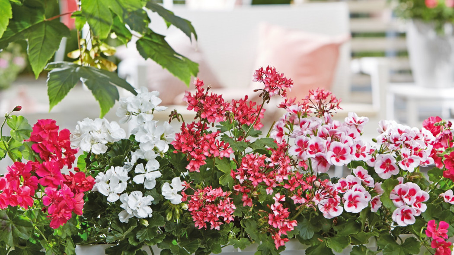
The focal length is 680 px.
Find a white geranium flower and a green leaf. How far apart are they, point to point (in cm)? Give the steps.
White geranium flower: at (96, 135), depth ≈ 105.6 cm
Green leaf: at (89, 78), depth ≈ 115.2 cm
Offset across the image ≈ 9.8 cm
Depth offset = 115.2 − 105.6 = 9.6 cm
Total distance = √(offset across the image² + depth offset²) = √(9.8² + 9.6²) = 13.7 cm
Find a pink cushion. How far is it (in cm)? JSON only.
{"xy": [168, 78], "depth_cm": 288.9}
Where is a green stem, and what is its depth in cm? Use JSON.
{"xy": [255, 119], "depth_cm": 106.5}
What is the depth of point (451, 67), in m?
3.44
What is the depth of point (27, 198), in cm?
100.7
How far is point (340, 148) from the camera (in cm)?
103.3
